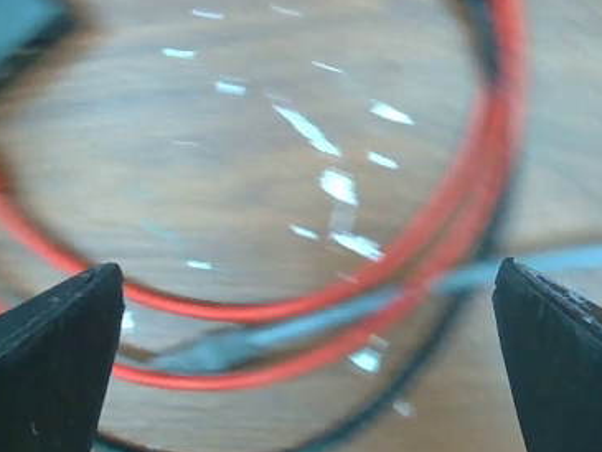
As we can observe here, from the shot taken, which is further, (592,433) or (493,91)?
(493,91)

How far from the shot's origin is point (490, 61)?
245mm

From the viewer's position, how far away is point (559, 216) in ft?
0.807

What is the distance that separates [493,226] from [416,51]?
0.074 meters

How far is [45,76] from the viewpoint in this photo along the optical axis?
0.272 meters

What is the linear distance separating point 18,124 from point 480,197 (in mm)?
194

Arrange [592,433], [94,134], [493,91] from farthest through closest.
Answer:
[94,134]
[493,91]
[592,433]

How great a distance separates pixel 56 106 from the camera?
27.2cm

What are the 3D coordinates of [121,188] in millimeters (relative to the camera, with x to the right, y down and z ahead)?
(-75, -16, 271)

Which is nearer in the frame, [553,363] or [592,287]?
[553,363]

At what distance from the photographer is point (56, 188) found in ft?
0.901

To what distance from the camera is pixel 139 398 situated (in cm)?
27.6

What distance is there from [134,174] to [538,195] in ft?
0.531

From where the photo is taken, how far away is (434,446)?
0.259 metres

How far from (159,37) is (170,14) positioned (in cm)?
1.0

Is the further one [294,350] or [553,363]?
[294,350]

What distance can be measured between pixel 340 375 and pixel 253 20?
0.480 feet

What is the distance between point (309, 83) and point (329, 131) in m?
0.021

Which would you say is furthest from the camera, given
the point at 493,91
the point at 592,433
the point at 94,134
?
the point at 94,134

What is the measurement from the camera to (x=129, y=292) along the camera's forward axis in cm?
27.1

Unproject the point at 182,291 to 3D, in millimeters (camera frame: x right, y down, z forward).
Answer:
(-49, 27, 270)

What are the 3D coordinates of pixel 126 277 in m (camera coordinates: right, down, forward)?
(-0.073, 0.021, 0.273)

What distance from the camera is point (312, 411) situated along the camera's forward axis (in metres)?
0.265
